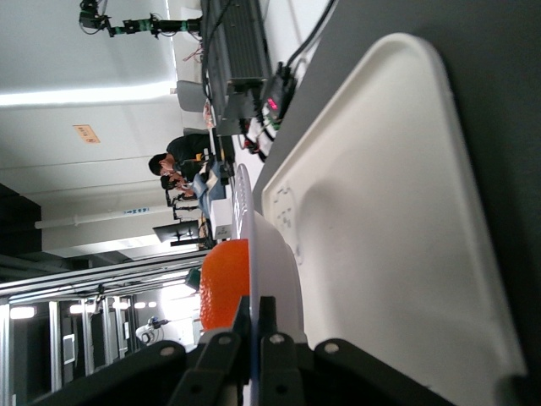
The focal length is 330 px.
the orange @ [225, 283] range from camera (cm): 18.1
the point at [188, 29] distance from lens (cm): 114.8
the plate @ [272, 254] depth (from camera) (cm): 18.4
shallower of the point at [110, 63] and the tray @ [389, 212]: tray @ [389, 212]
